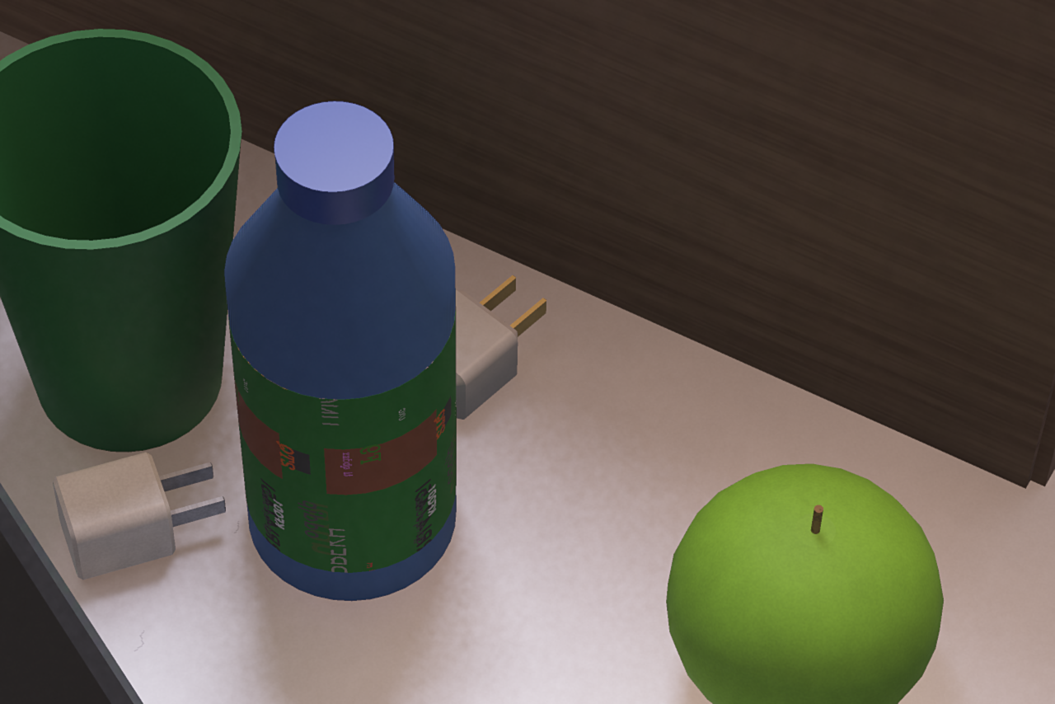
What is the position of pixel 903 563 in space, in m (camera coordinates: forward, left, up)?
(0.847, -0.101, -0.057)

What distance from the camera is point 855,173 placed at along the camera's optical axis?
2.869 feet

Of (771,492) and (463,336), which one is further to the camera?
(463,336)

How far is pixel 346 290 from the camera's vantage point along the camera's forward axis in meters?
0.812

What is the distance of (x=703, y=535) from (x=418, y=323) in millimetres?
101

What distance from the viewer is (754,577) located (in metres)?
0.841

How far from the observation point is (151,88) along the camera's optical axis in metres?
0.904

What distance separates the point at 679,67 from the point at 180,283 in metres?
0.151

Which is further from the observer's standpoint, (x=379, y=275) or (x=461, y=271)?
(x=461, y=271)

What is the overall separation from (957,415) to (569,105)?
146mm

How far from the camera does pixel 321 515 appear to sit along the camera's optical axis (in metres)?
0.878

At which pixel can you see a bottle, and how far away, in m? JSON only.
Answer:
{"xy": [344, 363], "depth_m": 0.821}

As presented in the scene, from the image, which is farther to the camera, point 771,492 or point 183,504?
point 183,504

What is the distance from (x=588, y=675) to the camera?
2.945 feet

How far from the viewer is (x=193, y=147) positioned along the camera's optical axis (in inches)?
35.86

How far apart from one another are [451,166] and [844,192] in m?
0.142

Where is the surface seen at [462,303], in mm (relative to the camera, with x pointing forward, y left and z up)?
(950, 19, 14)

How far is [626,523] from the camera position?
0.929 m
